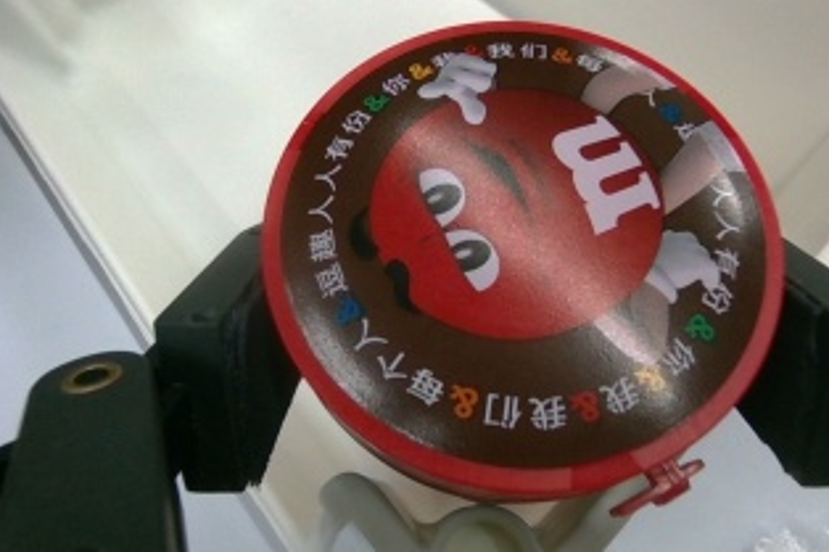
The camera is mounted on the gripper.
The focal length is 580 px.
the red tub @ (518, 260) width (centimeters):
6.3
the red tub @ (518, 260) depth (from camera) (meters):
0.069
